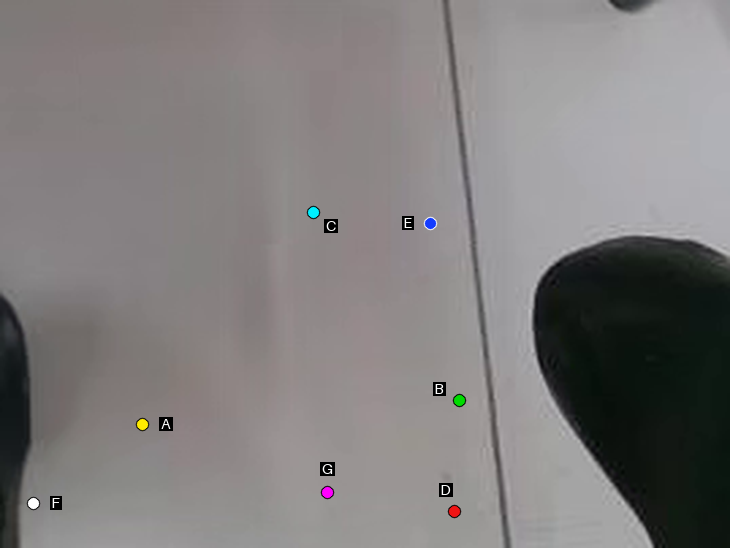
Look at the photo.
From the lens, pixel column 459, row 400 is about 625mm away.
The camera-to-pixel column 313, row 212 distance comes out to 607mm.
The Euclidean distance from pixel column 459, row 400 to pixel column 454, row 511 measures 61mm.
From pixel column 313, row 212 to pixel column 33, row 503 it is 219mm.
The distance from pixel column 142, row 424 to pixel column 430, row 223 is 192mm.
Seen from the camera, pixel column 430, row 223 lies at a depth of 620mm.
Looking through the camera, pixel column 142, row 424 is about 591mm away.
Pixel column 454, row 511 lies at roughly 627mm from the camera.
